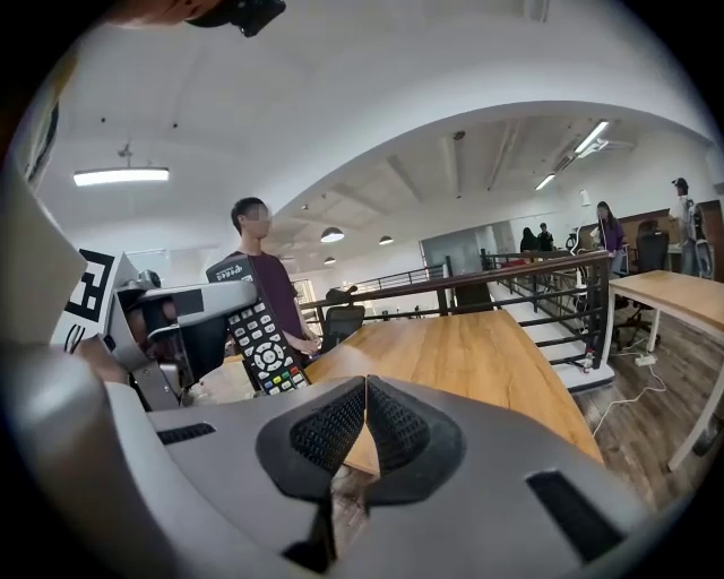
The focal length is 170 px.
is the camera less than 0.3 m away from the black remote control at (258, 340)
yes
Which object has the greater depth, pixel (217, 212) or pixel (380, 165)?
Pixel (380, 165) is further away.
Tell me which of pixel (250, 150) and pixel (497, 182) sits nearer to the lens.
Pixel (250, 150), it seems.
What's the depth of pixel (448, 351) in this frame, in meters?
Looks like 0.7 m.
In this photo, does pixel (315, 140) lie less than 0.73 m from the point the shot was taken from?
no
Measure the straight-line distance from pixel (250, 150) to the black remote control at (258, 340). Report lengths in meters.
It comes to 3.5 m.
